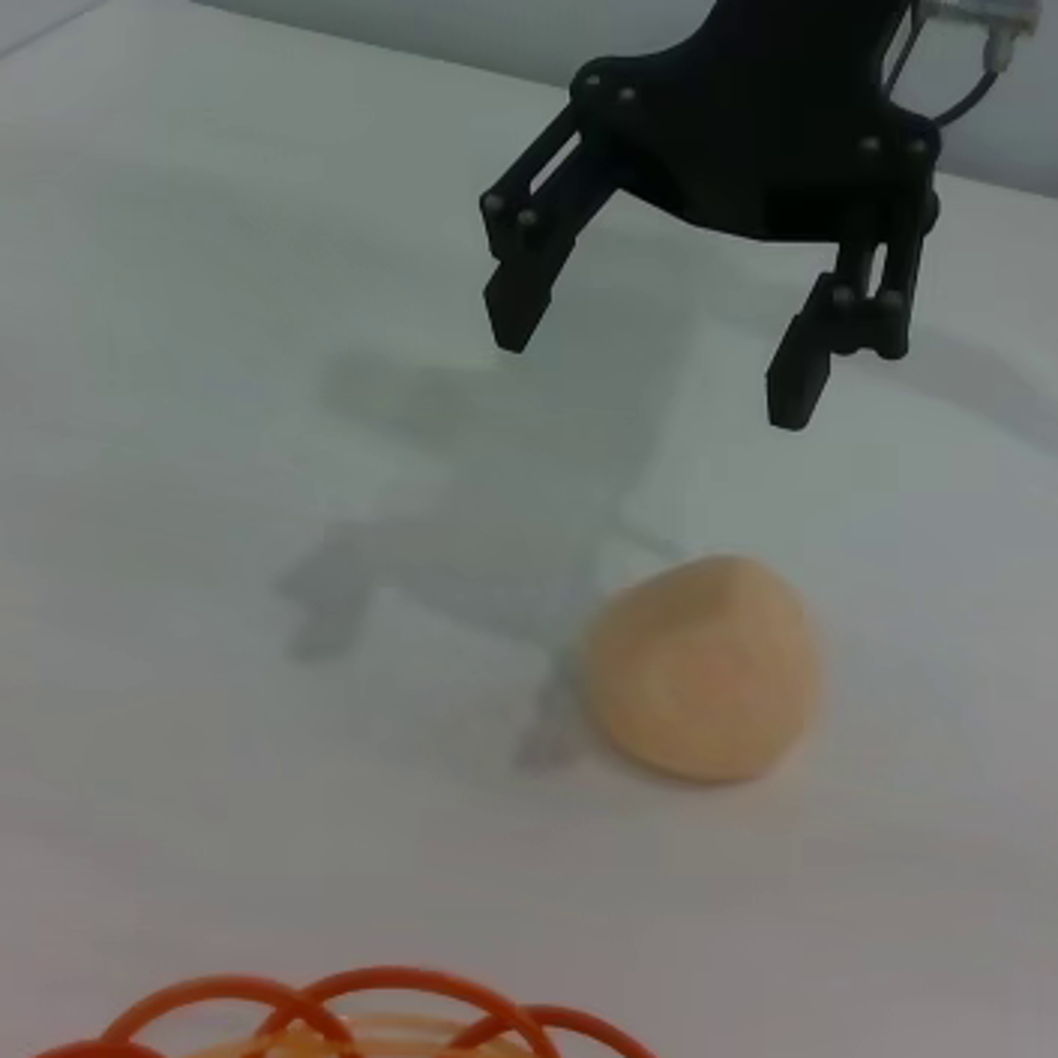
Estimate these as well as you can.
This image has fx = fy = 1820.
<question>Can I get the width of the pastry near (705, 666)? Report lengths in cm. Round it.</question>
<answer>Edge to edge, the pastry near (705, 666) spans 6 centimetres.</answer>
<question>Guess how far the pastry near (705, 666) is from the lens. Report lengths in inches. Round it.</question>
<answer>Along the camera's viewing axis, the pastry near (705, 666) is 17 inches out.</answer>
